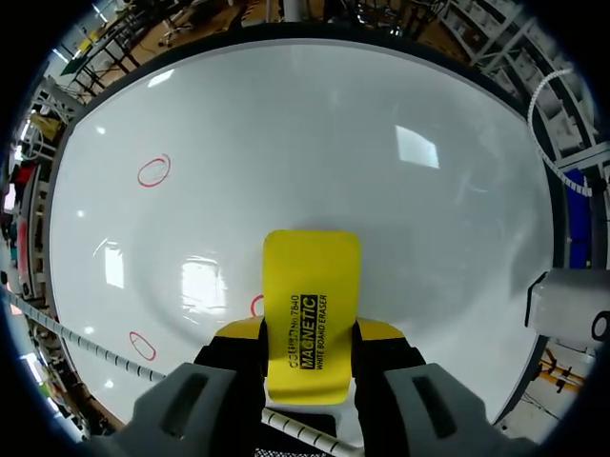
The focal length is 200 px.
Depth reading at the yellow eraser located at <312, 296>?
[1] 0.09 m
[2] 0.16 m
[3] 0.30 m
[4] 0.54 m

1

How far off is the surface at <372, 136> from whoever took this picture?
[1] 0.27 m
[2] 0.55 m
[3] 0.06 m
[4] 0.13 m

4

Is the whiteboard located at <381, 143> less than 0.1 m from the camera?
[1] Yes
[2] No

2

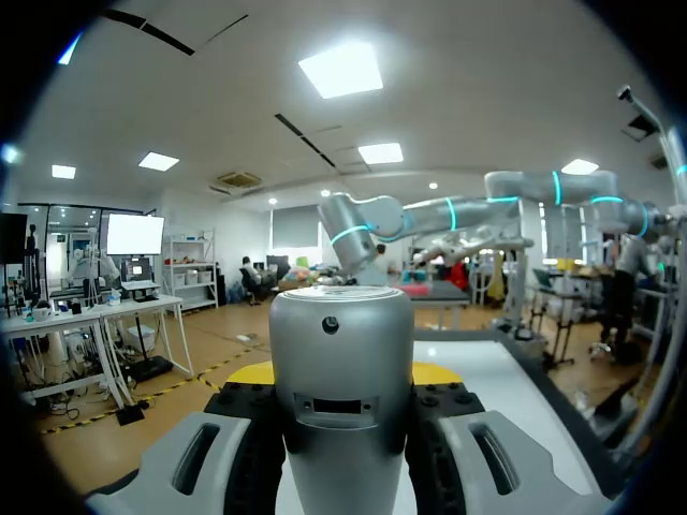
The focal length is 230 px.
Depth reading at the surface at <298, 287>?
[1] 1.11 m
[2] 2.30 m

2

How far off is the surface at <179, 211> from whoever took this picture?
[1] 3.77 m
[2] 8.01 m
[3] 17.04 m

1

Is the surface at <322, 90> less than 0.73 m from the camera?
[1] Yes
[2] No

2

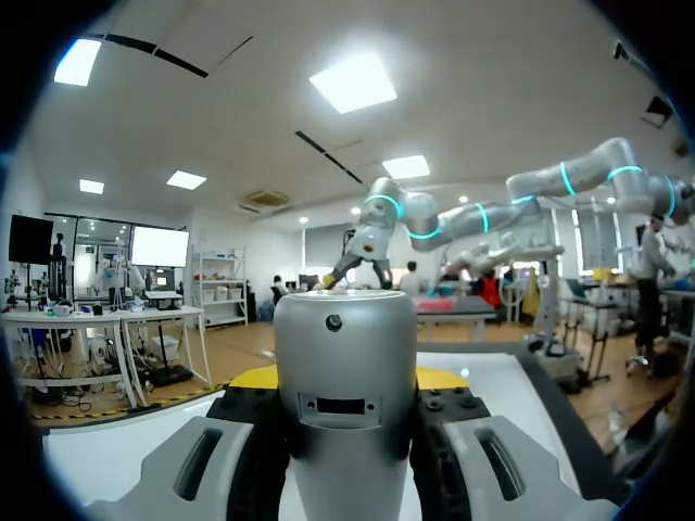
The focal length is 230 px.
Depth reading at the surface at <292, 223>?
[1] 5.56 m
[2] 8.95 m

1

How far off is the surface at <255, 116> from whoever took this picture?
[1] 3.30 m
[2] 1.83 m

2

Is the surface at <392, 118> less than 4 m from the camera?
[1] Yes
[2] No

1

